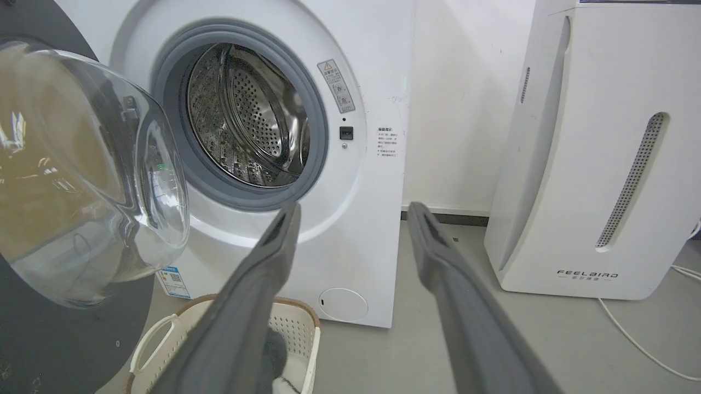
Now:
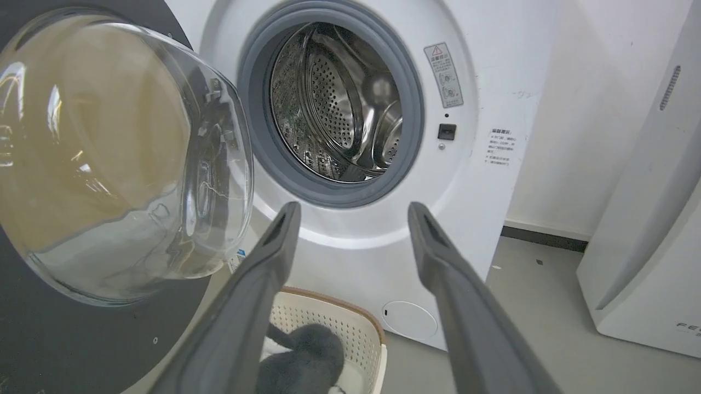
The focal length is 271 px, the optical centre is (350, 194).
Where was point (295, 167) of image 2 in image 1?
[221, 178]
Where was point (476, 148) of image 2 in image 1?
[369, 144]
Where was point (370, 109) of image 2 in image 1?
[293, 118]
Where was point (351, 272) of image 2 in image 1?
hidden
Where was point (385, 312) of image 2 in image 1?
[322, 301]
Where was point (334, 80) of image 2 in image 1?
[256, 92]
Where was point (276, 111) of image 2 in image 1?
[198, 126]
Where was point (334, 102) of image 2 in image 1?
[258, 113]
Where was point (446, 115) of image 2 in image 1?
[343, 119]
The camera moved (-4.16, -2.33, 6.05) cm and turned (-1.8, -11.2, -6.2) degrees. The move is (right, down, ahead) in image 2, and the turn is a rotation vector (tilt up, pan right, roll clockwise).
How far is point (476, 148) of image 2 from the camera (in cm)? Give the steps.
In image 1: (369, 144)
Lens distortion: small
Without the rotation = (369, 144) rotated by (1.8, 11.2, 6.2) degrees = (430, 139)
Parallax in x = 430 − 476 = -46 px
Pixels from centre = 430 − 350 = 80 px
Depth = (focal length × move right − pixels from centre × move ahead) ÷ parallax = (271 × (-4.16) − 80 × 6.05) ÷ (-46) = (-1127.36 − 484) ÷ (-46) = -1611.36 ÷ (-46) = 35.0 cm
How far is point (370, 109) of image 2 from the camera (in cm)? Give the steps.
In image 1: (293, 118)
Lens distortion: small
Without the rotation = (293, 118) rotated by (1.8, 11.2, 6.2) degrees = (355, 107)
Parallax in x = 355 − 370 = -15 px
Pixels from centre = 355 − 350 = 5 px
Depth = (focal length × move right − pixels from centre × move ahead) ÷ parallax = (271 × (-4.16) − 5 × 6.05) ÷ (-15) = (-1127.36 − 30.25) ÷ (-15) = -1157.61 ÷ (-15) = 77.2 cm
